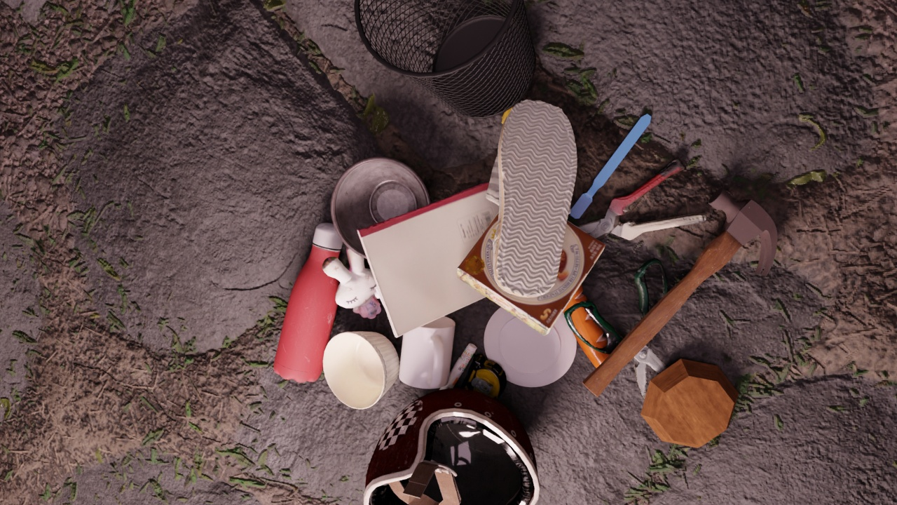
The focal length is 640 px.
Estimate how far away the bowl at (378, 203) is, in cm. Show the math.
Endpoints: (335, 228), (411, 169)
Actual size ≈ 13.8 cm
Size in the image = √((411 - 335)² + (228 - 169)²) = 96 px
Depth = focal length × actual size / size in the image = 640 × 13.8 / 96 = 92.0 cm
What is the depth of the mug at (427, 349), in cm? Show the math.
Endpoints: (436, 320), (436, 389)
Actual size ≈ 9.9 cm
Size in the image = 389 - 320 = 69 px
Depth = focal length × actual size / size in the image = 640 × 9.9 / 69 = 91.8 cm
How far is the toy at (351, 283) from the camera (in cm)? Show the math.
Endpoints: (346, 248), (375, 317)
Actual size ≈ 11.0 cm
Size in the image = √((375 - 346)² + (317 - 248)²) = 75 px
Depth = focal length × actual size / size in the image = 640 × 11.0 / 75 = 93.9 cm
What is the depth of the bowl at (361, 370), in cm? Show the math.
Endpoints: (360, 331), (360, 409)
Actual size ≈ 11.7 cm
Size in the image = 409 - 331 = 78 px
Depth = focal length × actual size / size in the image = 640 × 11.7 / 78 = 96.0 cm
